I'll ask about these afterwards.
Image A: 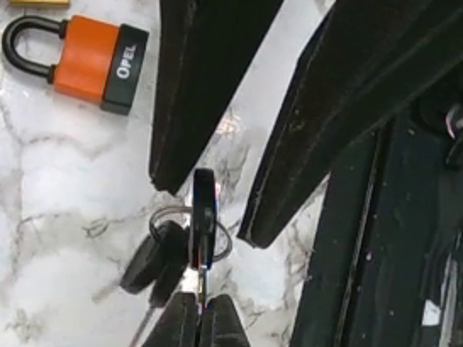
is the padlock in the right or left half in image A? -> left
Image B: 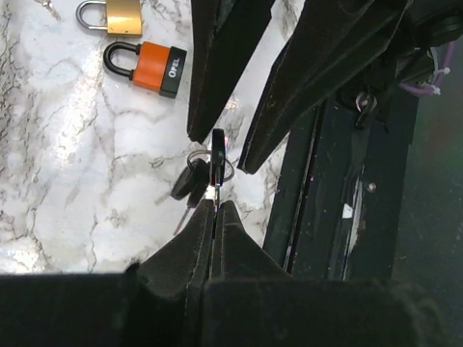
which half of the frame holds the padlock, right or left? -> left
